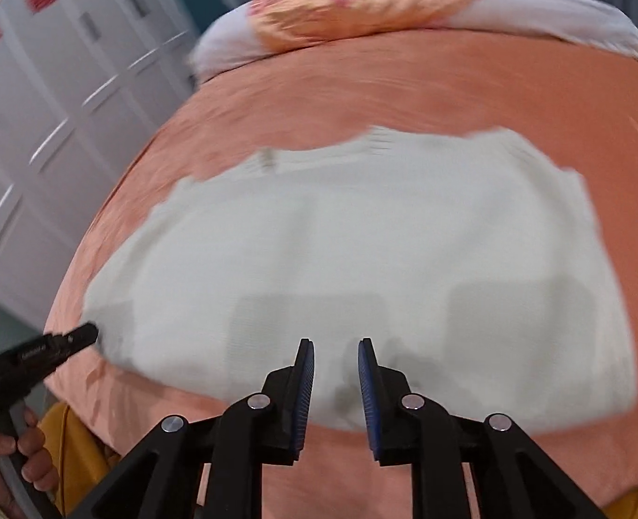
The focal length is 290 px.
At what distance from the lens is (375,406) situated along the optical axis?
78mm

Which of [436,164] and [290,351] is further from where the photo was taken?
[436,164]

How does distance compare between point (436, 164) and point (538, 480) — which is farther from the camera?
point (436, 164)

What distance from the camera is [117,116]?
43.01 inches

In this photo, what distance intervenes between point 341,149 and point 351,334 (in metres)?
0.217

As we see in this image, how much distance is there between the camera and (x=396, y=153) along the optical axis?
0.268 m

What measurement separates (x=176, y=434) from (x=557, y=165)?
345 mm

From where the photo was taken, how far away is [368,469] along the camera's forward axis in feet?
0.457

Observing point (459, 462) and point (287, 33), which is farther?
point (287, 33)

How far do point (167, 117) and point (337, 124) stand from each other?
1592 millimetres

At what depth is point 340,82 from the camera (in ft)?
1.519

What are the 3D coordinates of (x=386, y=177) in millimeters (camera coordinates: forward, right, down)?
(244, 59, -73)

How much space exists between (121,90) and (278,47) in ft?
3.244

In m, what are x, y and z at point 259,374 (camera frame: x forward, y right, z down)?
(0.157, -0.035, 0.066)

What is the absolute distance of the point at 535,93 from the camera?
0.286 metres

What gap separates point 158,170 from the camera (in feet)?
1.716

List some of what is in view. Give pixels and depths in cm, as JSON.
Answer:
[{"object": "sweater", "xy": [359, 248], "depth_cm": 18.9}]

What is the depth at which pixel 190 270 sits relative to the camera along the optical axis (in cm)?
23.1
